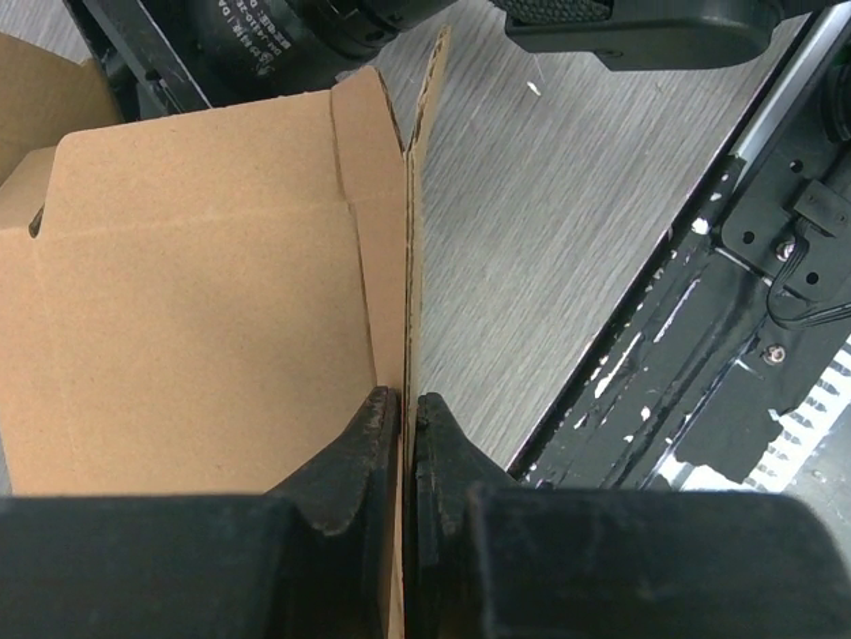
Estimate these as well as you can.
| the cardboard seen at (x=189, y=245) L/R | Left |
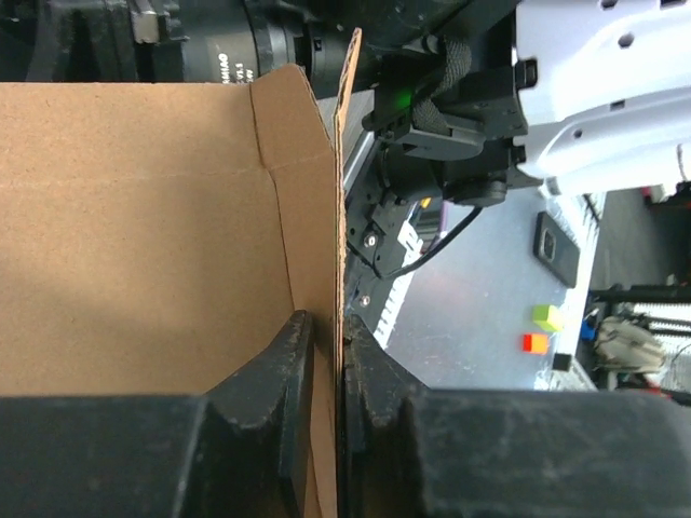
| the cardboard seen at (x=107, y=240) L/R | Left |
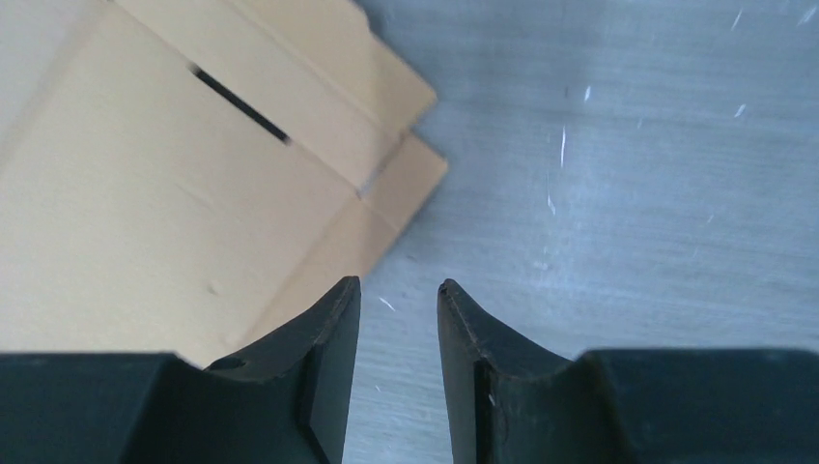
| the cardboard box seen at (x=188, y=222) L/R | Left |
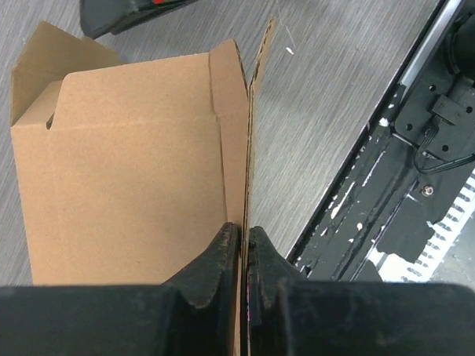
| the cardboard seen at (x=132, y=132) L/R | Left |
